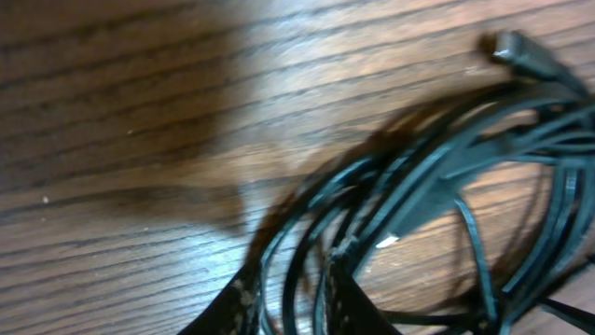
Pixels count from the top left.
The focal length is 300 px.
Compare the point at (427, 266) with the point at (317, 194): which one is closer to the camera?
Answer: the point at (317, 194)
I want to know how far the point at (197, 202) is from the point at (351, 59). Measure in centimetres.
Answer: 6.4 centimeters
Measure how far the point at (150, 63) and the point at (437, 179) are from each other. Measure in centimetres.
Answer: 9.6 centimeters
Which is closer to the camera if you compare the point at (61, 54) and the point at (197, 202)?
Answer: the point at (61, 54)
i need the depth for the point at (150, 63)
Measure in centimetres.
Answer: 7.5 centimeters
